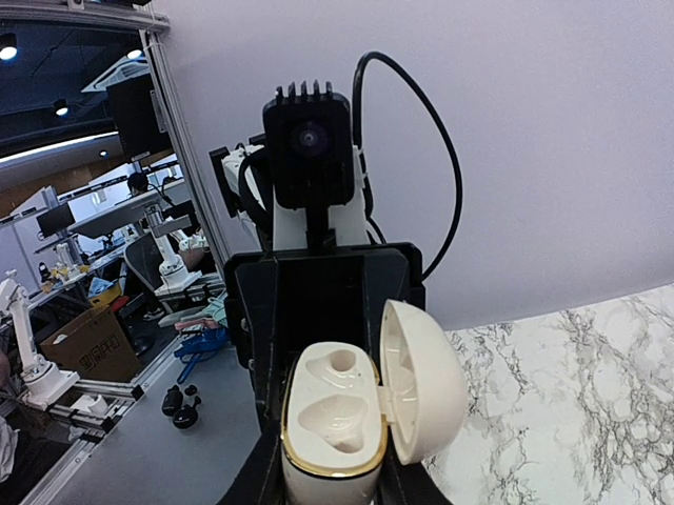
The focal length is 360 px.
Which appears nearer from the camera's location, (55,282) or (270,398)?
(270,398)

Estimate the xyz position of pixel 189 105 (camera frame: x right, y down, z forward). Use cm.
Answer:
(-27.9, -29.0, 65.5)

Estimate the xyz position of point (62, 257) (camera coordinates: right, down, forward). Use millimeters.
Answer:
(-2272, 60, 2540)

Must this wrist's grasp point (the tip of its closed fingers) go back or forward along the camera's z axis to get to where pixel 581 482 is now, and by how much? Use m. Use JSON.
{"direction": "forward", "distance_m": 0.168}

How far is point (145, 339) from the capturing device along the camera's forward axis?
2.835 metres

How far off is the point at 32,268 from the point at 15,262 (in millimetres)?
187

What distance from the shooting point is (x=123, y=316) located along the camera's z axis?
2869mm

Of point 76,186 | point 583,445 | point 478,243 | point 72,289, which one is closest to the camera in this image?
point 583,445

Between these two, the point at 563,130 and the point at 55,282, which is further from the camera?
the point at 55,282

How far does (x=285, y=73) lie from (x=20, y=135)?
4.469 meters

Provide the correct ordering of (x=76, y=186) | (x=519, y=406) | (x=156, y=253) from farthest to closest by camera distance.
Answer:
(x=76, y=186)
(x=156, y=253)
(x=519, y=406)

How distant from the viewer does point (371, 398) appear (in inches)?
2.95

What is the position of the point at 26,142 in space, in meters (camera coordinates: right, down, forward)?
(-3.590, -1.283, 3.159)

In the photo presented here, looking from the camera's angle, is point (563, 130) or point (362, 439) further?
point (563, 130)

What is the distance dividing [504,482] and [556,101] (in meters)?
0.564

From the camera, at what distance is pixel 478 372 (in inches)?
19.33

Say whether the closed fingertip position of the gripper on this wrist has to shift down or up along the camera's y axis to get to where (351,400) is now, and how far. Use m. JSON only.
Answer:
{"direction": "up", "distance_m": 0.019}

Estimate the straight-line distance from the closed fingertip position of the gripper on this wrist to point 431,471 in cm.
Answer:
35.6

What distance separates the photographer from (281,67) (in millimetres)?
585

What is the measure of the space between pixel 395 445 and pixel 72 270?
333.3cm

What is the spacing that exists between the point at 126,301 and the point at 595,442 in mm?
3220

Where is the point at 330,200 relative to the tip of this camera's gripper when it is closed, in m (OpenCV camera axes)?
(0.000, -0.075, 0.075)

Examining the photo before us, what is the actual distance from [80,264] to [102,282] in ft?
1.064

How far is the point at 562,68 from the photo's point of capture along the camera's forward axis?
0.464m

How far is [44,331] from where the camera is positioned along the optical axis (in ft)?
7.919

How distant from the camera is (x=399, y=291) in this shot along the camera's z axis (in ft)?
0.473

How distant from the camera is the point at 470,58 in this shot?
502 mm
